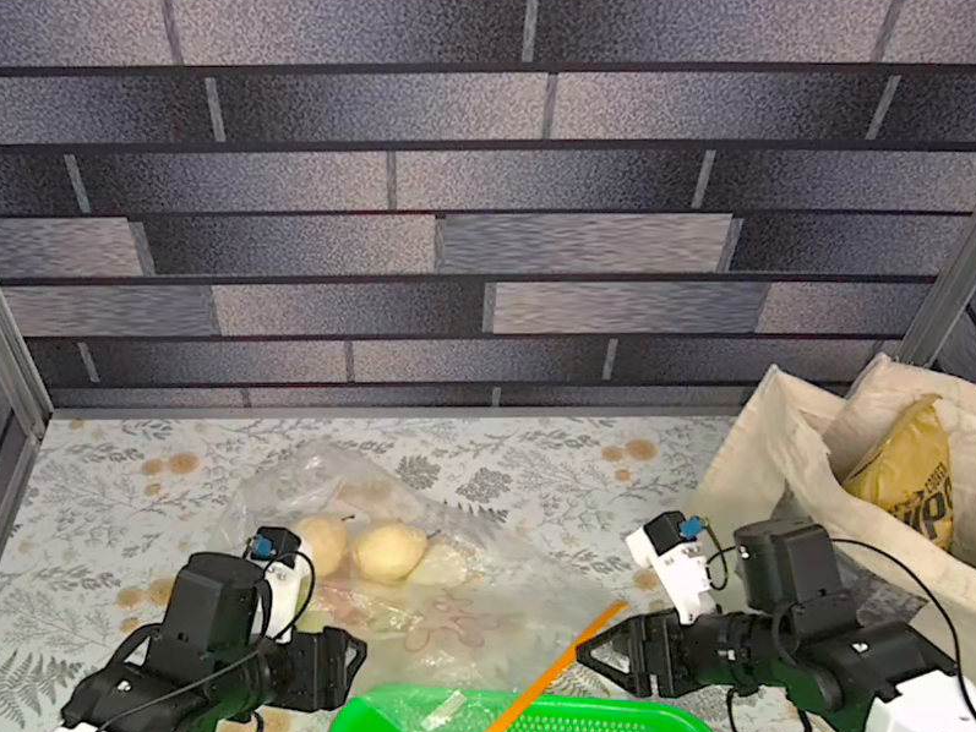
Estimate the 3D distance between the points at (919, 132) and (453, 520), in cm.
67.7
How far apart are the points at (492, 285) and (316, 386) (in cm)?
29.0
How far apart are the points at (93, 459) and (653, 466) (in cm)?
74.5
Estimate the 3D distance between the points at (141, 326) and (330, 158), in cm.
35.1
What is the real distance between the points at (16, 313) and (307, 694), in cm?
71.9
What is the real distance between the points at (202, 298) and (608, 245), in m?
0.509
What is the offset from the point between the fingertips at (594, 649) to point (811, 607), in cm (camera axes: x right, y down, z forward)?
12.1, -5.9, -16.9
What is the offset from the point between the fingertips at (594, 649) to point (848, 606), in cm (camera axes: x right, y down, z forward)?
15.0, -6.0, -16.3
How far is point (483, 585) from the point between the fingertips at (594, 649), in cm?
25.8
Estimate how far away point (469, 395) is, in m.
1.262
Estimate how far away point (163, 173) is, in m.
0.995
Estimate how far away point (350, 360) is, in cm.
121.0
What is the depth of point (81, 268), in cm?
109.3
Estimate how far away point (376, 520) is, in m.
1.110
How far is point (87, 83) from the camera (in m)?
0.916
